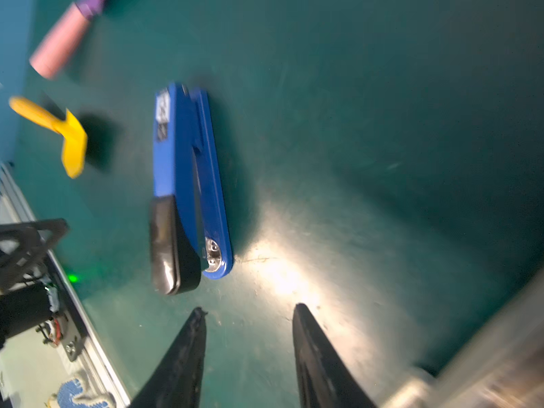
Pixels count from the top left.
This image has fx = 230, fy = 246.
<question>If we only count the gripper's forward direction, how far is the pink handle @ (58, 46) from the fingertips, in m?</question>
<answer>0.270 m</answer>
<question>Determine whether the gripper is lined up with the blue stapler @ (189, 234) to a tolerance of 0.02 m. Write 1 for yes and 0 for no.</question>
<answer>0</answer>
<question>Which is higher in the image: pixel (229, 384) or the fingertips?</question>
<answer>the fingertips</answer>
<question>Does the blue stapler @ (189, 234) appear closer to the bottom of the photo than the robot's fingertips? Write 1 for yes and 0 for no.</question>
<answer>0</answer>
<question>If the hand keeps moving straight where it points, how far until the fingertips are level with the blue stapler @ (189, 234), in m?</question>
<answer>0.069 m</answer>
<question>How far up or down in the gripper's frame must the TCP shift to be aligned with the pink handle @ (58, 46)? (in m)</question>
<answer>0.106 m up</answer>
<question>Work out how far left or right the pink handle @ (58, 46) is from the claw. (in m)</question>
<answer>0.231 m to the left</answer>
